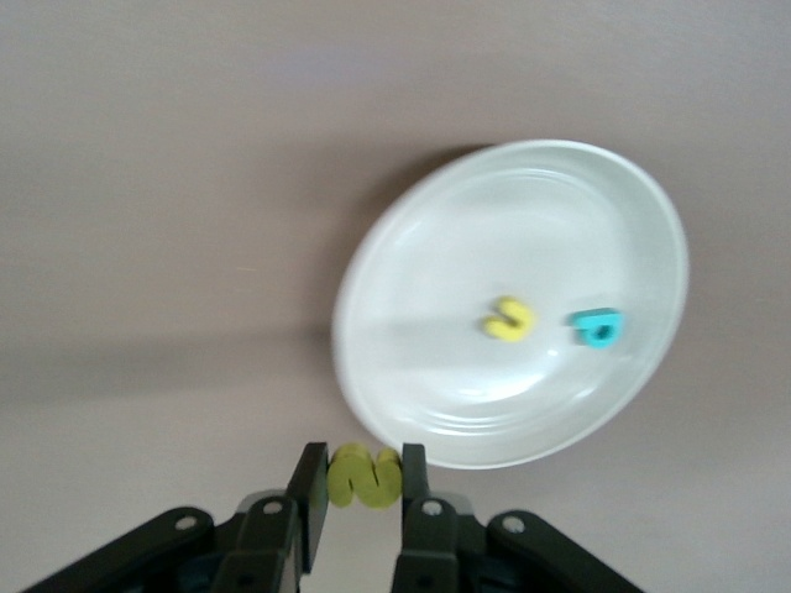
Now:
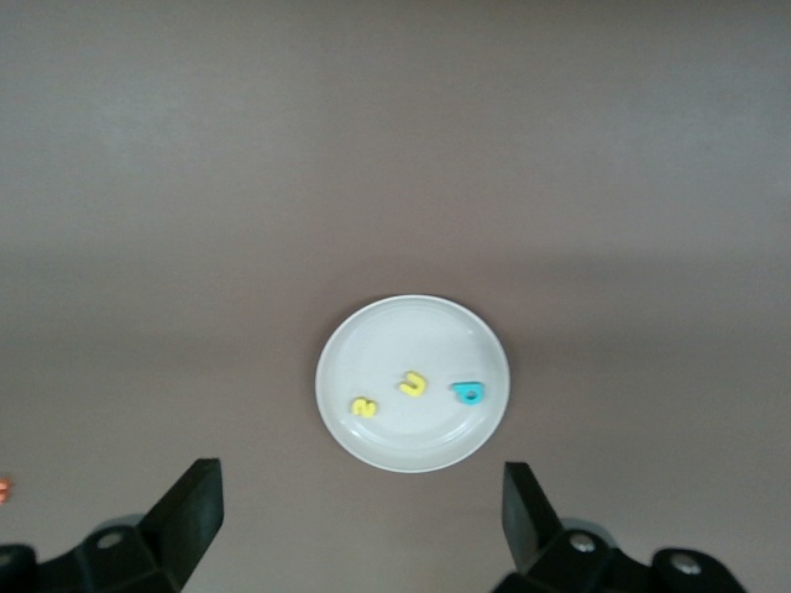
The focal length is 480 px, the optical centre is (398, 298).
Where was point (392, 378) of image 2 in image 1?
[472, 312]
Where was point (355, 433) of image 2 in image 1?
[406, 418]
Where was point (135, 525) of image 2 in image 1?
on the gripper
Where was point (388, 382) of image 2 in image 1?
[465, 319]
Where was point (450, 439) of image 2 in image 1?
[560, 405]
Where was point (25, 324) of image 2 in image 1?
out of view
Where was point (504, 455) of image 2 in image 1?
[627, 417]
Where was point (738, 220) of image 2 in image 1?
out of view
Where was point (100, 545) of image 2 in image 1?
on the gripper
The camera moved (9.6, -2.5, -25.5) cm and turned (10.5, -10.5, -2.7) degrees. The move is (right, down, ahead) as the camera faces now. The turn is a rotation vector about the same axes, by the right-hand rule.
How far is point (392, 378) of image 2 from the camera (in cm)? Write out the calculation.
Match in image 1: (472, 312)
Lens distortion: small
Without the rotation = (472, 312) rotated by (-10.5, 10.5, 2.7) degrees = (566, 411)
Parallax in x = 566 − 392 = 174 px
Pixels from centre = 566 − 398 = 168 px
Depth = (focal length × move right − pixels from centre × move ahead) ÷ parallax = (480 × 9.6 − 168 × (-25.5)) ÷ 174 = (4608 − (-4284)) ÷ 174 = 8892 ÷ 174 = 51.1 cm
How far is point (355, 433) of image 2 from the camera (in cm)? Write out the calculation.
Match in image 1: (406, 418)
Lens distortion: small
Without the rotation = (406, 418) rotated by (-10.5, 10.5, 2.7) degrees = (491, 523)
Parallax in x = 491 − 355 = 136 px
Pixels from centre = 491 − 398 = 93 px
Depth = (focal length × move right − pixels from centre × move ahead) ÷ parallax = (480 × 9.6 − 93 × (-25.5)) ÷ 136 = (4608 − (-2371.5)) ÷ 136 = 6979.5 ÷ 136 = 51.3 cm
